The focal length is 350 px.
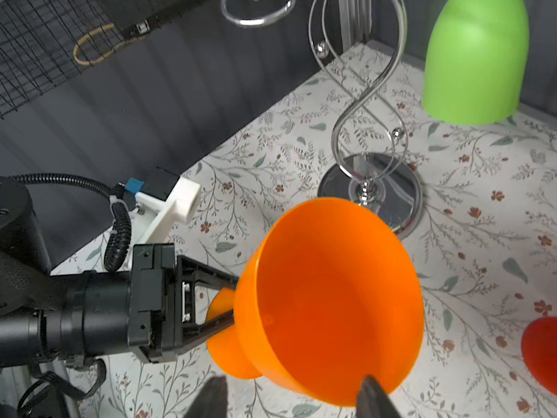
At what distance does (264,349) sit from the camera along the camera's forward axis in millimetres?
152

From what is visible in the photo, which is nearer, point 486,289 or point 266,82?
point 486,289

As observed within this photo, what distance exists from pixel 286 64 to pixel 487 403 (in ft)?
1.95

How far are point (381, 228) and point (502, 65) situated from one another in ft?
0.62

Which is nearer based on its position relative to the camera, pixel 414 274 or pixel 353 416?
pixel 414 274

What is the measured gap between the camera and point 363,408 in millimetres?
91

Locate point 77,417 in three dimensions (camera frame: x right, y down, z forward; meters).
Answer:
(-0.236, 0.230, 0.438)

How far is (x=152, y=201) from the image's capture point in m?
0.30

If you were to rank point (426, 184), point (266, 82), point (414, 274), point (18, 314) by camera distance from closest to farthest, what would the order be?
point (414, 274) → point (18, 314) → point (426, 184) → point (266, 82)

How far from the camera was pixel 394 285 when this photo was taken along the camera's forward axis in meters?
0.18

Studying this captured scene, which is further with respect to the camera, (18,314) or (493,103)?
(493,103)

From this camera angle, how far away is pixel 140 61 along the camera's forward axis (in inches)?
20.58

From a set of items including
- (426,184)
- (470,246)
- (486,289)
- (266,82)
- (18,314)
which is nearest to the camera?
(18,314)

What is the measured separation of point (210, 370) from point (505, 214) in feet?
1.35

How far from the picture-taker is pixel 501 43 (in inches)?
10.14

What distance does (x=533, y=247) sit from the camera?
41.5 cm

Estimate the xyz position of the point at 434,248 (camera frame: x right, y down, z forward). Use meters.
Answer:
(0.198, 0.046, 0.444)

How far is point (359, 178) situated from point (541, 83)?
32.8 cm

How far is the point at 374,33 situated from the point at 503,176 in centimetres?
41.8

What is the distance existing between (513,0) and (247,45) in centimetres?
44.7

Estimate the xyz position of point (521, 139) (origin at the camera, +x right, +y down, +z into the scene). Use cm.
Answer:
(35.6, -9.6, 49.9)

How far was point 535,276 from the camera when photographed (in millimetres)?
398

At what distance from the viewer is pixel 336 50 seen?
2.479ft
